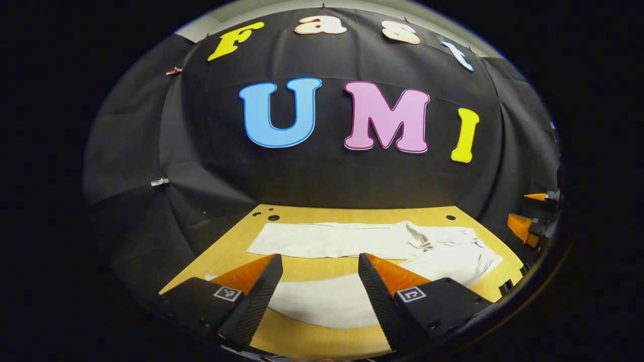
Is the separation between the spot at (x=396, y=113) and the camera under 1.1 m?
Yes.
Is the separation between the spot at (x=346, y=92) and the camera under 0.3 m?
No.
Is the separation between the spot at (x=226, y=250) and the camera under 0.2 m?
No.
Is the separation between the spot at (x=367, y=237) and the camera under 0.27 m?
No.
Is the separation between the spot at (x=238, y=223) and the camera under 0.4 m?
No.
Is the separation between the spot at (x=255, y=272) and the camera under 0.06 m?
No.
